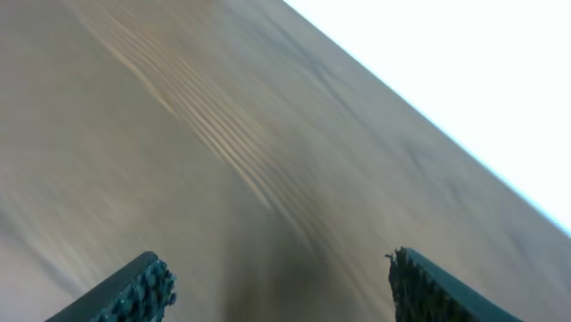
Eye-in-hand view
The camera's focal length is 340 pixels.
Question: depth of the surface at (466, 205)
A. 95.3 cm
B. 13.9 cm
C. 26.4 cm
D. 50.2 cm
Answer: D

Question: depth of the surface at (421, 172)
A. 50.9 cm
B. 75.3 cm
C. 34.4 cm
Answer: A

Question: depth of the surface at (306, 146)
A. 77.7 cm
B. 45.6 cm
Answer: B

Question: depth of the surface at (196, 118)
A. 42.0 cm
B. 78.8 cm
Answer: A

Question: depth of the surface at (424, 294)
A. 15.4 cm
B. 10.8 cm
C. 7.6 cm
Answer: C

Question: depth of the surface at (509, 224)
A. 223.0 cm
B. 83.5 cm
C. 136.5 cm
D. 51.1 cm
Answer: D

